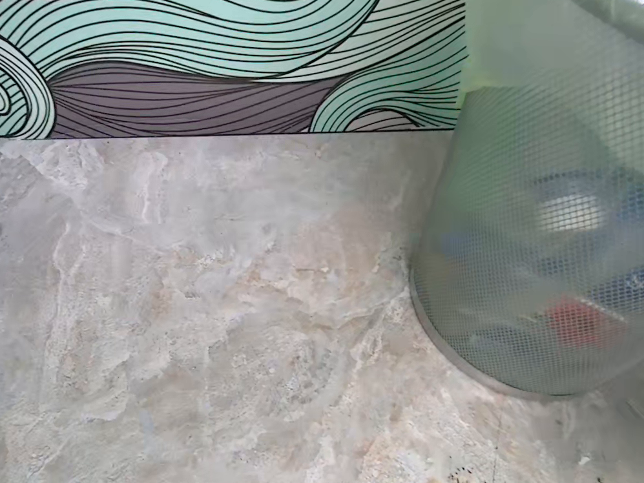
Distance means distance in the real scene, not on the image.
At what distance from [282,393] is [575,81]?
28.1 centimetres

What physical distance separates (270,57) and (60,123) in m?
0.269

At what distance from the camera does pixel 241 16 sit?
19.80 inches

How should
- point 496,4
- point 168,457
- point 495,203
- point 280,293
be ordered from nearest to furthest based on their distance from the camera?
point 496,4, point 495,203, point 168,457, point 280,293

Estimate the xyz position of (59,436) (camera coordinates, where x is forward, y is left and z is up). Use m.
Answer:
(0.315, 0.207, -0.143)

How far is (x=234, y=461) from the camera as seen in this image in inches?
12.61

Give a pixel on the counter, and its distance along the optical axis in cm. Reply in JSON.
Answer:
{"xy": [221, 371], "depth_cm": 36.5}

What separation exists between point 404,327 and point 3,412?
0.350m

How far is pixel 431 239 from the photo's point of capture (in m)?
0.386

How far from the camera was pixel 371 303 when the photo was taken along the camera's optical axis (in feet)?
1.399

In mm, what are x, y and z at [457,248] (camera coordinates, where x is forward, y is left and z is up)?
(344, -104, -7)

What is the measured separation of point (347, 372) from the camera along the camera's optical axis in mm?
378

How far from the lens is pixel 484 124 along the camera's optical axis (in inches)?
11.09

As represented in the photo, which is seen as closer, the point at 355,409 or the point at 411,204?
the point at 355,409

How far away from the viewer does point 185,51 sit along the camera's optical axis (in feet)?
1.686

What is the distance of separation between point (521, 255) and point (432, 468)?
0.173 m

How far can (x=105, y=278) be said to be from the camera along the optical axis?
1.342 feet

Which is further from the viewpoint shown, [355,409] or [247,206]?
[247,206]
